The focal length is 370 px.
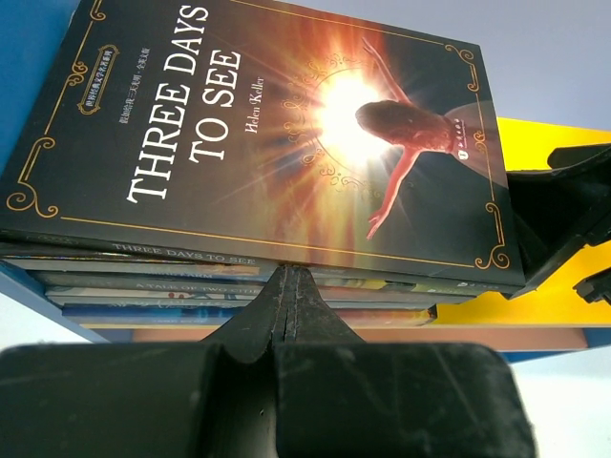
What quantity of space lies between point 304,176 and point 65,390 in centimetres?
12.7

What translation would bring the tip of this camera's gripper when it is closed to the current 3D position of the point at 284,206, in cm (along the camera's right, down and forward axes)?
(-0.4, -2.7, -0.4)

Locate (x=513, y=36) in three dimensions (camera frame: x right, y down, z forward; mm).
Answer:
(249, -240, 449)

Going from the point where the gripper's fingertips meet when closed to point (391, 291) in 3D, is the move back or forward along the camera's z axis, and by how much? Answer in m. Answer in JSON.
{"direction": "forward", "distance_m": 0.026}

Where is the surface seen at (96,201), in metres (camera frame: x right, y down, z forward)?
(-0.074, -0.011, 0.129)

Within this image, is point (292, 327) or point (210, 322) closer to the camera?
point (292, 327)

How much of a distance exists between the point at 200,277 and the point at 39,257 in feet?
0.192

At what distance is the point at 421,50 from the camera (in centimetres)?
19.4

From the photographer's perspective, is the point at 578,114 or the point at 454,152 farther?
the point at 578,114

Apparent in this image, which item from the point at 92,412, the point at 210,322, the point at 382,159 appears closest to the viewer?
the point at 92,412

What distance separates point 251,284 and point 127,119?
8.4 centimetres

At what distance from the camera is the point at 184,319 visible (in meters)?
0.200

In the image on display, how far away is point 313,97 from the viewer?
0.167 m

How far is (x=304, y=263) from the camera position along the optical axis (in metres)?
0.141

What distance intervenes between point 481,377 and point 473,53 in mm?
217

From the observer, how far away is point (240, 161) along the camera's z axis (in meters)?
0.147

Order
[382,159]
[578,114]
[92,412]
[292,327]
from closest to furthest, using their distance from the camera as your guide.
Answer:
[92,412] → [292,327] → [382,159] → [578,114]

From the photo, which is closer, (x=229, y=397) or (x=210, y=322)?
(x=229, y=397)

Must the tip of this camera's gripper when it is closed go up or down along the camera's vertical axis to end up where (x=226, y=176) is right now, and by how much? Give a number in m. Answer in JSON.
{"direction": "up", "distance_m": 0.038}

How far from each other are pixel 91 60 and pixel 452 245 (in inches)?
6.53

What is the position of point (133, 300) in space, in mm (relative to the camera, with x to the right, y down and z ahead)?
(-86, 32, 182)

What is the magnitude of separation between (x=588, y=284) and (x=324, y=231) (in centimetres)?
13.3

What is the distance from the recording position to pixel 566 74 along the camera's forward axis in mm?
494

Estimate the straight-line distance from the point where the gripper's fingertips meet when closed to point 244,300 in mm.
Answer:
50

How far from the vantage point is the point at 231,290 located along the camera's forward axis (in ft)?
0.571

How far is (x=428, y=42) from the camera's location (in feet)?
0.650

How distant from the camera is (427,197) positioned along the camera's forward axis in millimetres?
162
